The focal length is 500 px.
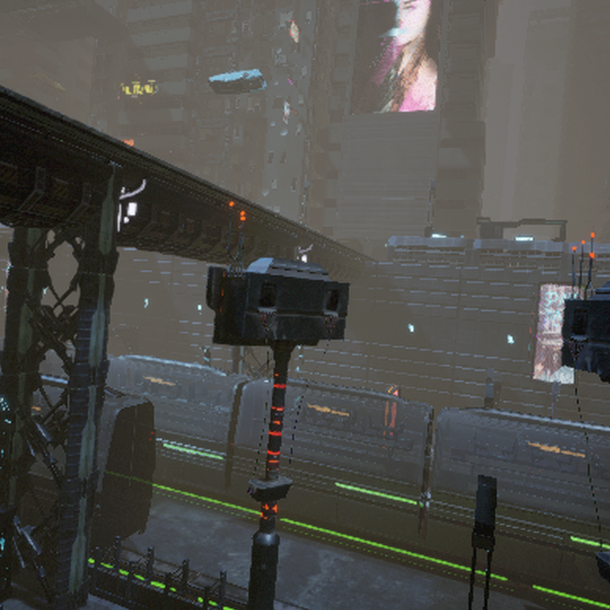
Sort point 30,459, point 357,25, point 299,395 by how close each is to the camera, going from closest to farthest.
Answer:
point 30,459
point 299,395
point 357,25

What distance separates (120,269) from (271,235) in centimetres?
2858

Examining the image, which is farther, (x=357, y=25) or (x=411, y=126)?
(x=357, y=25)

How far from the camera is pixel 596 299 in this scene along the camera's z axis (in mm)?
8914

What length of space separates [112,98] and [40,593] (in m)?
60.0

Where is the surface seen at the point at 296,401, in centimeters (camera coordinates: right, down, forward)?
(-66, 660, 3470)

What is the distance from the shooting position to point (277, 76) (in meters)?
54.3

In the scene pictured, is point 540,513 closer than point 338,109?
Yes

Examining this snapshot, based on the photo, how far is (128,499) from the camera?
17.3m

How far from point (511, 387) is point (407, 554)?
17.8 metres

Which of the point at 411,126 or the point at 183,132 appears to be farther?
the point at 183,132

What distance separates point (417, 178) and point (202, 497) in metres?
35.4

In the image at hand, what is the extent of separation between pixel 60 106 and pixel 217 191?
67.2m

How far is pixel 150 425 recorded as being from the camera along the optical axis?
1807cm

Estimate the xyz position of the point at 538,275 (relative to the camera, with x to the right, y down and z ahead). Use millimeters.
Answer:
(15399, -1971, 33841)

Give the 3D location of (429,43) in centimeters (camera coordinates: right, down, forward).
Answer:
(1645, -3481, 6665)

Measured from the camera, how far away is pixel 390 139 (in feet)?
159

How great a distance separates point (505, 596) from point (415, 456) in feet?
39.8

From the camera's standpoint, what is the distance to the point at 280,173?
54.1 metres

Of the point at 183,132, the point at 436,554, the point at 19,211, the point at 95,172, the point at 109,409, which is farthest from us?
the point at 183,132

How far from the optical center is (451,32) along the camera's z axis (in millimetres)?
49605

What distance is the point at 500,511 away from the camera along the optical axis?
18.2 metres

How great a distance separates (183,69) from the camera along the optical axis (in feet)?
182
